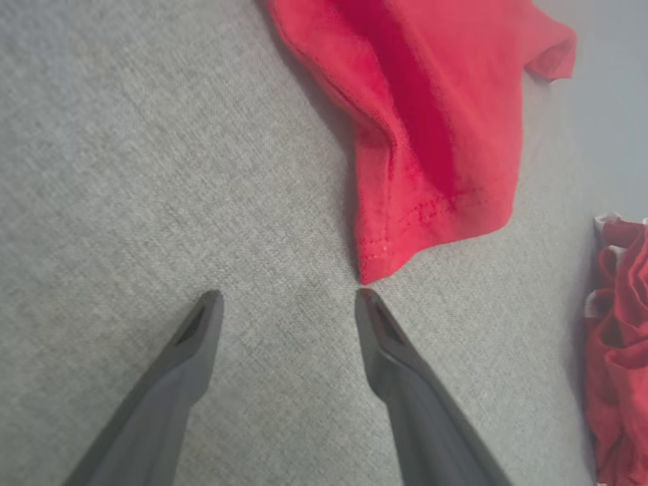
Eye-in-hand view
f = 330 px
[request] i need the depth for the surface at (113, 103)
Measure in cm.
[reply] Relative to the camera, the surface at (113, 103) sits at a depth of 9.1 centimetres.
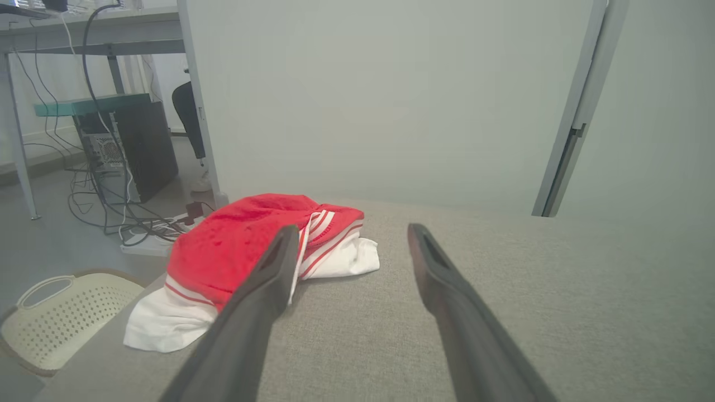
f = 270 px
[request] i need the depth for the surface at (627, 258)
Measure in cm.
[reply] Relative to the camera, the surface at (627, 258) sits at a depth of 35.1 centimetres.
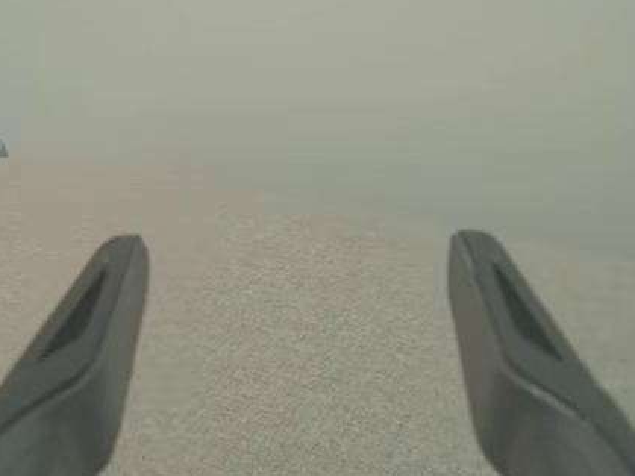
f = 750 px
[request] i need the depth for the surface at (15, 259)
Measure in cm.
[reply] Relative to the camera, the surface at (15, 259) sits at a depth of 43.0 centimetres.
